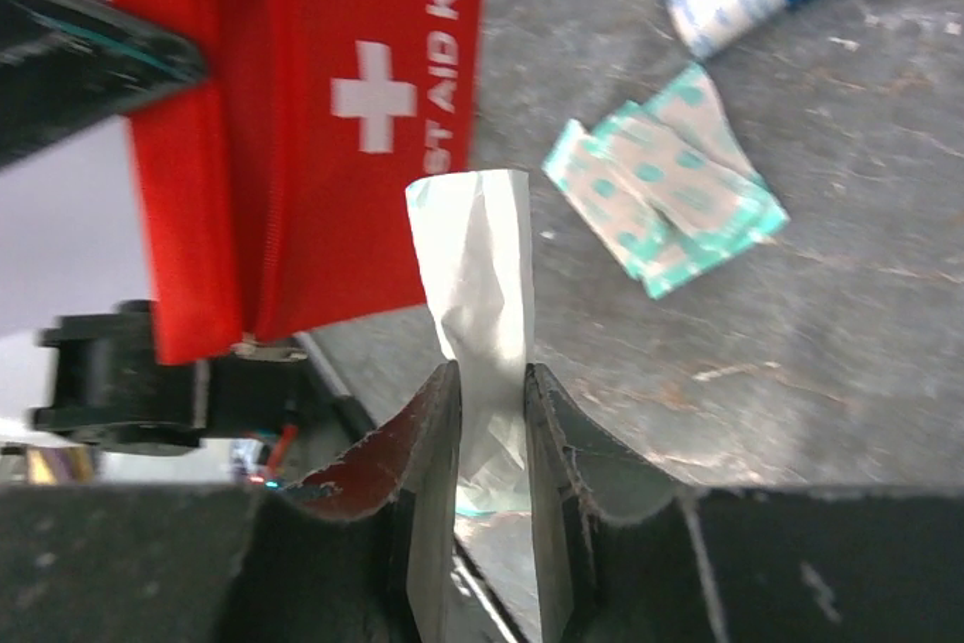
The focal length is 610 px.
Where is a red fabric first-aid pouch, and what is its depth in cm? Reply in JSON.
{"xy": [283, 154], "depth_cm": 19.0}
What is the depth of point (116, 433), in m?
0.345
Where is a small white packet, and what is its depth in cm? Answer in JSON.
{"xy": [469, 205], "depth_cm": 14.6}
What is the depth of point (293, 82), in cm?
18.3
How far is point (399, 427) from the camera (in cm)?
10.0
